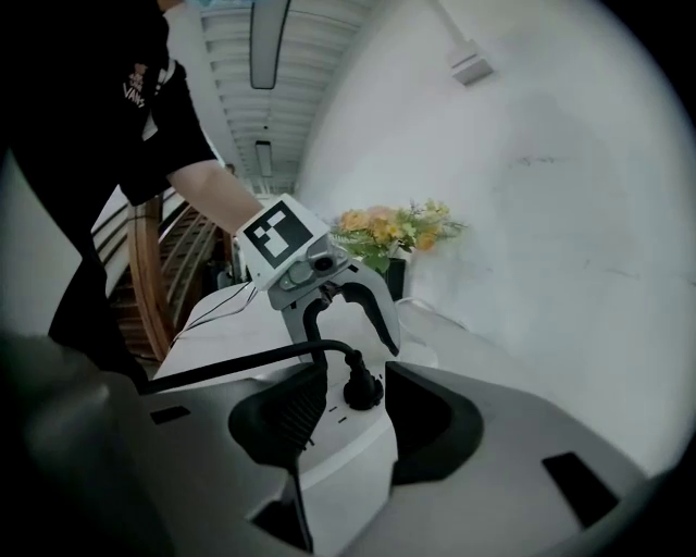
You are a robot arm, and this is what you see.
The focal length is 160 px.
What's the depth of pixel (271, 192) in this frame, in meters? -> 3.027
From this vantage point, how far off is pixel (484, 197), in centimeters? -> 23.9
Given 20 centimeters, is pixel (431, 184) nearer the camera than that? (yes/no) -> no
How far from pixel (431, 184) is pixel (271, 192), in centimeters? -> 363.5
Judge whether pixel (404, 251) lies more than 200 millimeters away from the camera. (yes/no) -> yes
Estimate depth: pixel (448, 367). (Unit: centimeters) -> 23.1
